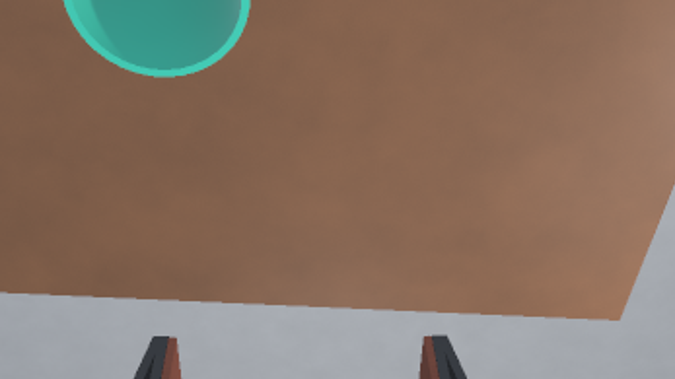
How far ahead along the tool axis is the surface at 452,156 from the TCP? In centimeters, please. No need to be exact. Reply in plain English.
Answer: Along the tool axis, the surface at 452,156 sits beyond the tool tip by 29 cm.
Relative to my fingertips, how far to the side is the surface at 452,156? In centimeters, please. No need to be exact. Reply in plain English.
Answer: The horizontal offset in the image from the tool tip to the surface at 452,156 is 8 cm right.
